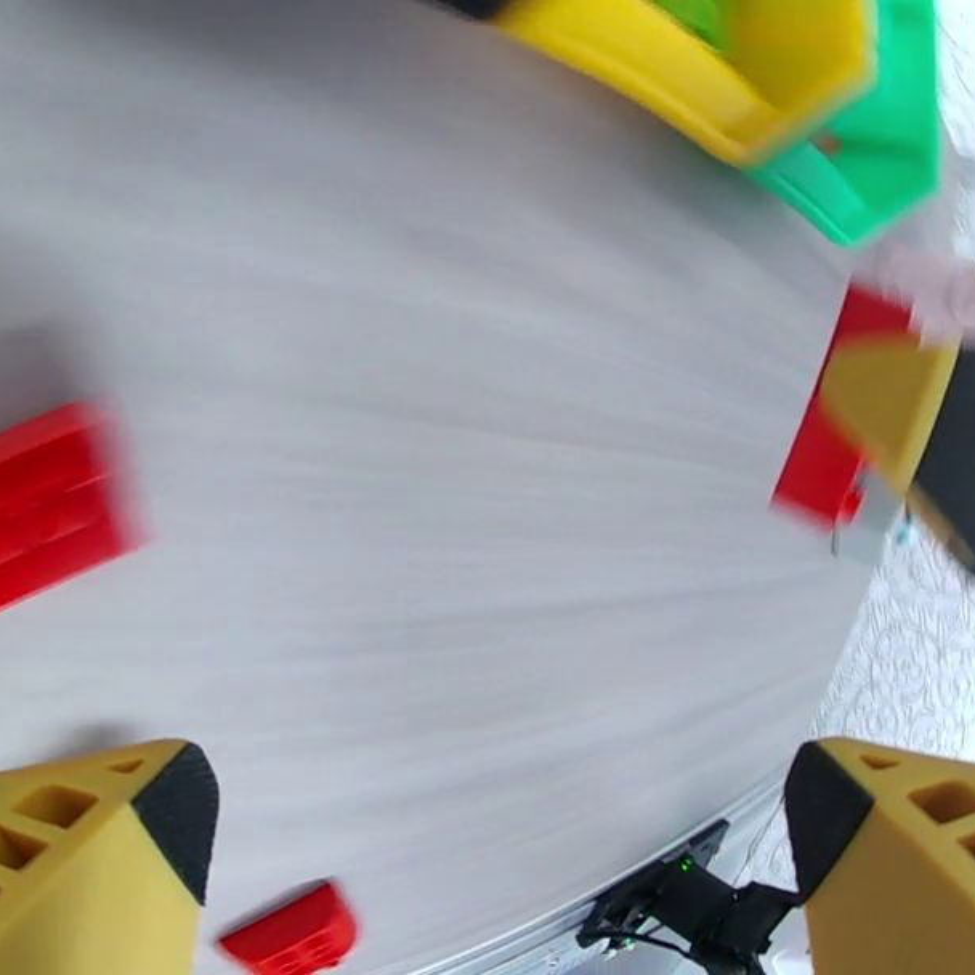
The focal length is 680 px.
Query: Tell me the distance from the camera to the yellow bin located at column 794, row 58. [cm]
Result: 18.6 centimetres.
Query: How deep is the red lego located at column 10, row 515 relative to the fingertips, in the gripper's pointing direction, in cm?
Result: 3.7 centimetres.
Query: To line the hand up with the yellow bin located at column 794, row 58, how far left or right, and how far up or down, in cm?
Result: Right: 11.2 centimetres, up: 13.1 centimetres.
